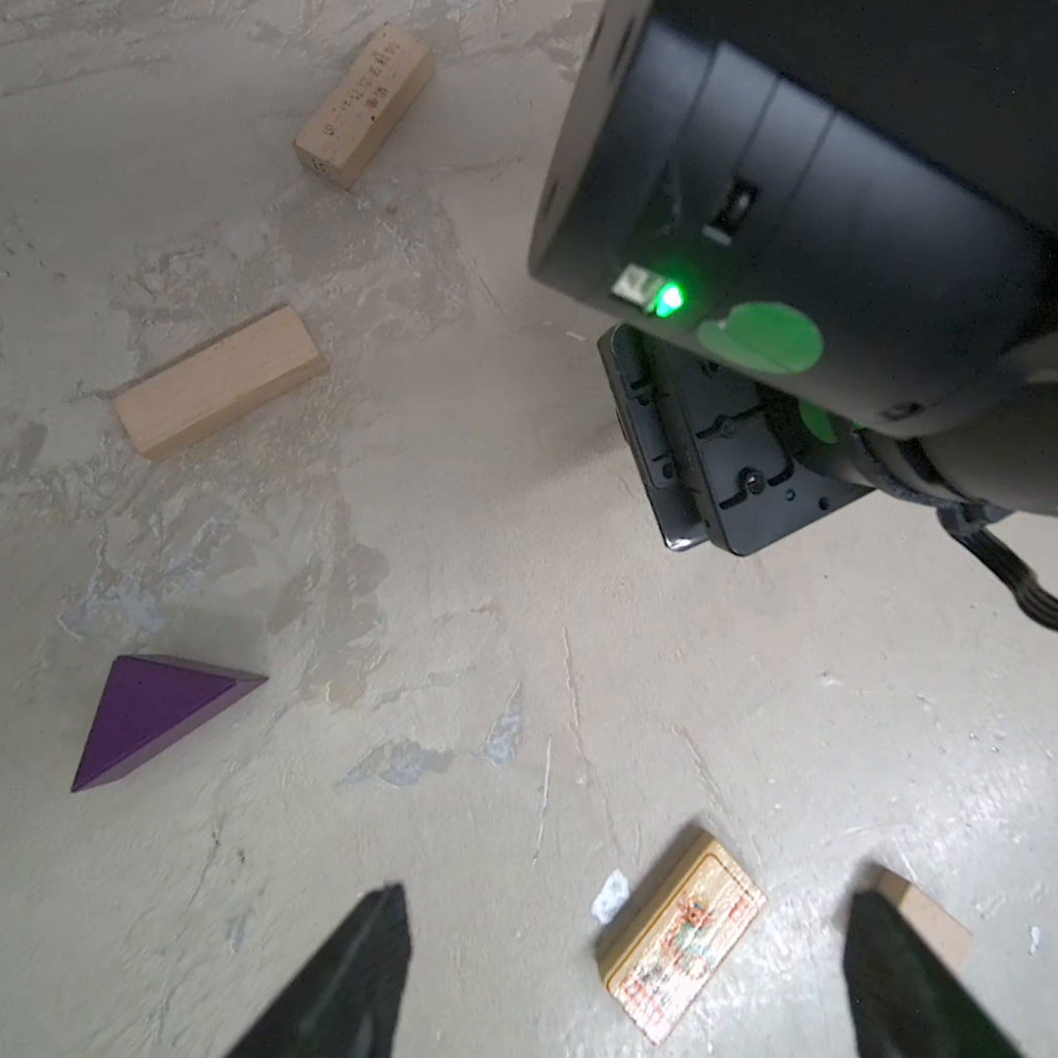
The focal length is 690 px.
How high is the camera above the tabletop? 11.4 inches
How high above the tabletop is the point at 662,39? 9.4 inches
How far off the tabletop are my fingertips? 7.3 inches
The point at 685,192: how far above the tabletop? 9.0 inches
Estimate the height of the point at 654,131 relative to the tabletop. 9.2 inches
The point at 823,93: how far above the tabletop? 9.3 inches
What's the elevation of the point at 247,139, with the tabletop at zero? 0.0 inches
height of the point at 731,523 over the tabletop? 4.3 inches
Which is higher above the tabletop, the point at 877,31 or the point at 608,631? The point at 877,31
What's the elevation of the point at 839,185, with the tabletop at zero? 9.1 inches
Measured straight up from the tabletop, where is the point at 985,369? 8.5 inches
